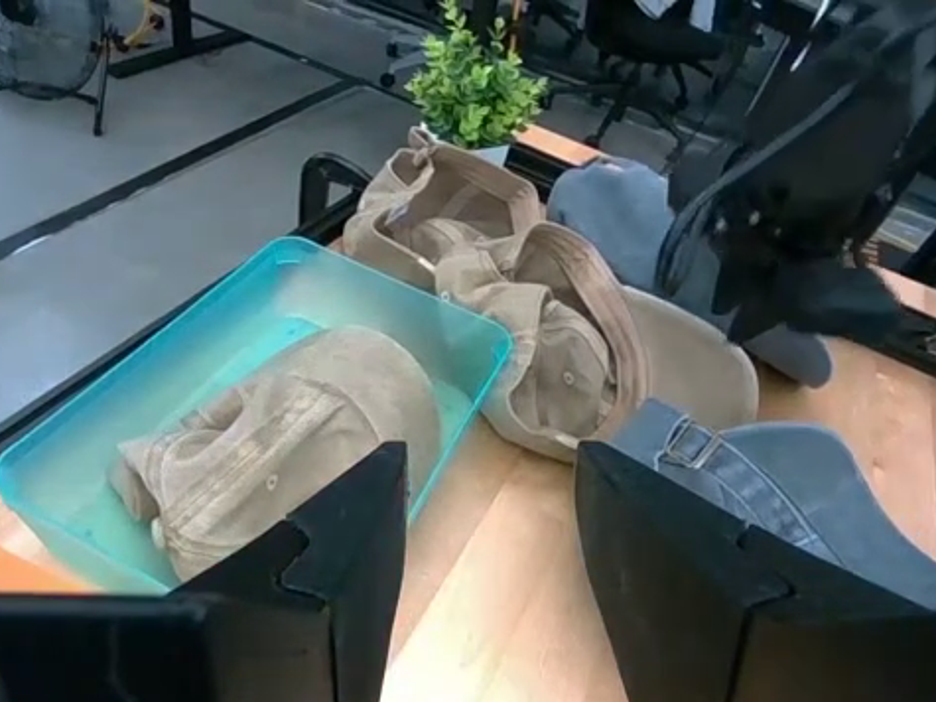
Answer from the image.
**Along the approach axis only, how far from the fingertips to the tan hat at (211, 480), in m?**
Something like 0.168 m.

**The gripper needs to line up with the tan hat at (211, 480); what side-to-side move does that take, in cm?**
Roughly 10.8 cm left for the tan hat at (211, 480).

